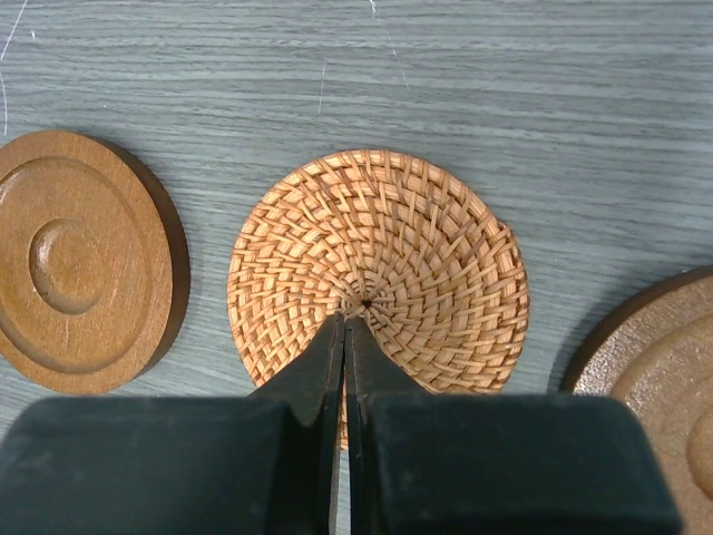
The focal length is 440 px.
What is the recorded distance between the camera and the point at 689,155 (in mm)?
124

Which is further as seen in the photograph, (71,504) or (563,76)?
(563,76)

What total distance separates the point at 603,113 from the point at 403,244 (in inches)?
2.79

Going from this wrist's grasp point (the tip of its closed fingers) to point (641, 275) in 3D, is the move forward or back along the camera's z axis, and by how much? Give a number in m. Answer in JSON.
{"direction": "back", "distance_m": 0.018}

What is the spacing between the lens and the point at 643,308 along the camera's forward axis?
122 mm

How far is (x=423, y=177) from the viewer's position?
14.0 cm

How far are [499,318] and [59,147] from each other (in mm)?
176

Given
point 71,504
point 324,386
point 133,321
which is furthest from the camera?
point 133,321

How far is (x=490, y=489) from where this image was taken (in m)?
0.030

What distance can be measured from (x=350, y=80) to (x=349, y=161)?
0.028 meters

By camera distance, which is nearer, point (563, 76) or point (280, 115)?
point (563, 76)

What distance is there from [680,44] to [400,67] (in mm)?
79

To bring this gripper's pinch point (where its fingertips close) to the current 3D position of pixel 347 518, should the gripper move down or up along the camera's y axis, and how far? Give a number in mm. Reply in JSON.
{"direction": "down", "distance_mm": 78}

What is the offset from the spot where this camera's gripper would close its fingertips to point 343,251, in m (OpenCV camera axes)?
(0.000, -0.025, 0.000)

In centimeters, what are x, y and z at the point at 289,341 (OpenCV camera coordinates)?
(-2.2, 2.5, 15.9)

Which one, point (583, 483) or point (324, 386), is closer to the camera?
point (583, 483)

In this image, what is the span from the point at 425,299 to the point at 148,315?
0.350 feet

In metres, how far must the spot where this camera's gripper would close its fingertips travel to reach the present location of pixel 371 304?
0.012

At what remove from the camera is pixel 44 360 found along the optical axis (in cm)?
18.8

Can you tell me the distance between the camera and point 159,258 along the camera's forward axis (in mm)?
165

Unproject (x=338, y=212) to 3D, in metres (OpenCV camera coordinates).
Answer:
(-0.004, -0.020, 0.148)

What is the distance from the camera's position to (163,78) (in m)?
0.166

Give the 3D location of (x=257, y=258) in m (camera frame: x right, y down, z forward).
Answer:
(-0.033, -0.005, 0.158)

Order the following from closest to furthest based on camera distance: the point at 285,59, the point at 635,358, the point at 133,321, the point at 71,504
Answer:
the point at 71,504 → the point at 635,358 → the point at 285,59 → the point at 133,321

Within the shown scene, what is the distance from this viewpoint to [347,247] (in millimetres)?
149

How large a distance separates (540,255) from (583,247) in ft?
0.041

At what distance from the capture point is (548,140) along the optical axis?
134 mm
